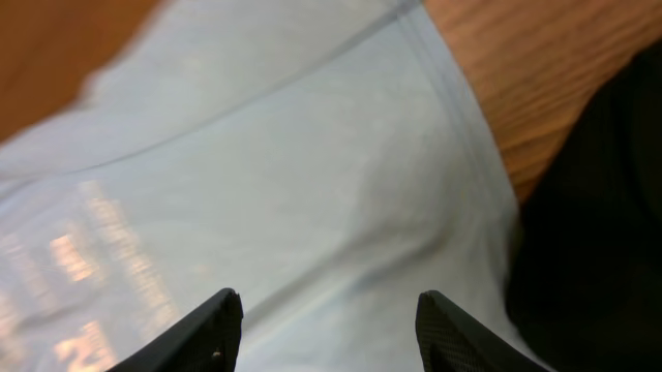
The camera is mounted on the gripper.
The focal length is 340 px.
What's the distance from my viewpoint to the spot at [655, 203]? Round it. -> The spot at [655, 203] sits about 14 cm away.
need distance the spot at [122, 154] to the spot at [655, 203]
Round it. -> Straight line: 31 cm.
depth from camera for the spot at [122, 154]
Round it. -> Depth: 24 cm.
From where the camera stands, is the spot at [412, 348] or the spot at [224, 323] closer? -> Looks like the spot at [224, 323].
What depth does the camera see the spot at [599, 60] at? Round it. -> Maybe 15 cm.
